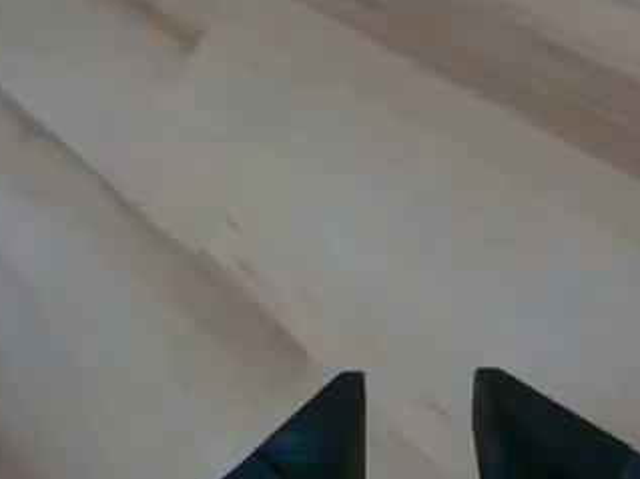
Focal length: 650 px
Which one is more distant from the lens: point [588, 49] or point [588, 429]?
Looks like point [588, 49].
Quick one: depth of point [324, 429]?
7.9 cm or so.
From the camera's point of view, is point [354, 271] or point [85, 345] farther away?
Looks like point [85, 345].
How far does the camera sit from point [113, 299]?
About 29.2 cm from the camera.
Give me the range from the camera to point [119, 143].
Somewhere near 31.5 cm.
